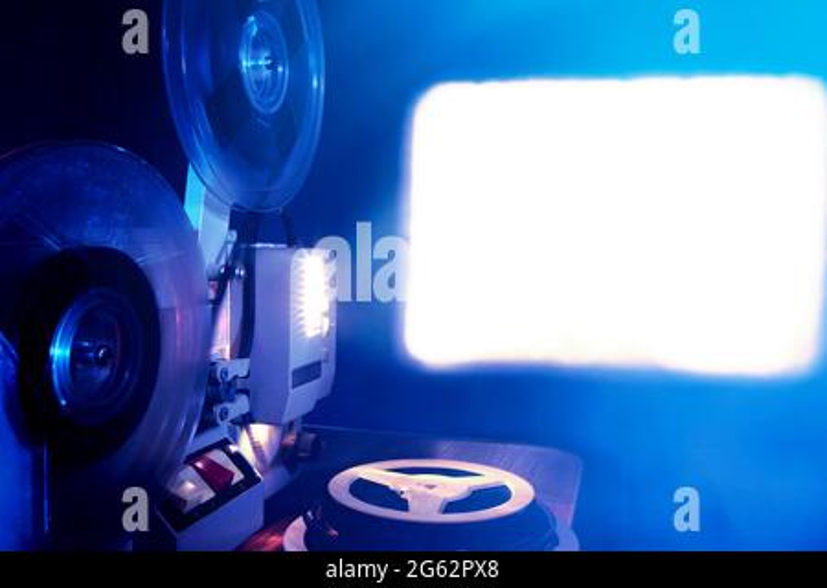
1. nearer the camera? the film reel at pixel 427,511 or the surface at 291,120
film reel at pixel 427,511
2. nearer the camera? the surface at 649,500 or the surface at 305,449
surface at 305,449
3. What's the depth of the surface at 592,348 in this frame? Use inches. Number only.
28.6
